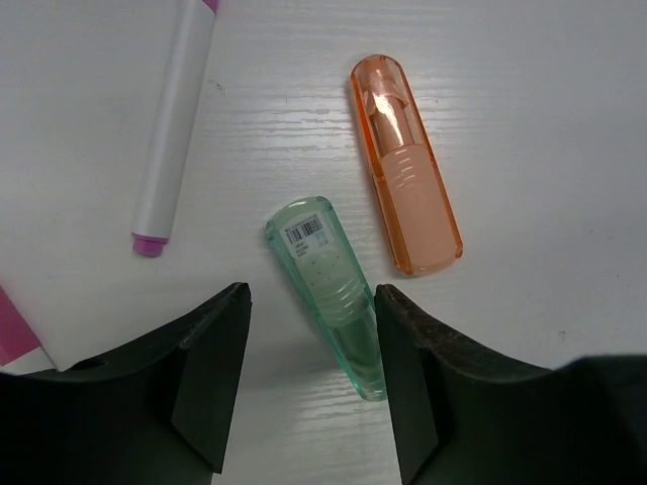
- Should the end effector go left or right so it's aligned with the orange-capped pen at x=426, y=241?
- I'd say right.
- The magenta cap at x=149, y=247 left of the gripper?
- yes
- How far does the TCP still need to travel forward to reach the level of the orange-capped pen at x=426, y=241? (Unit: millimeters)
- About 12 mm, forward only.
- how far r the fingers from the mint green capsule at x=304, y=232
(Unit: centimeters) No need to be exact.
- roughly 2 cm
